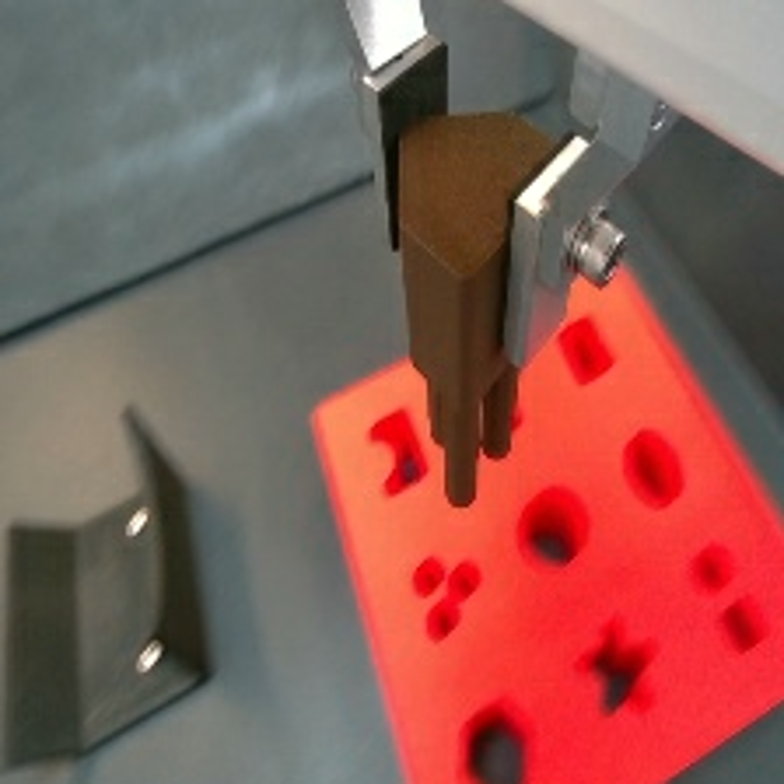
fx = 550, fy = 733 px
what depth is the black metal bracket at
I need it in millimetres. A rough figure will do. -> Maybe 358 mm.
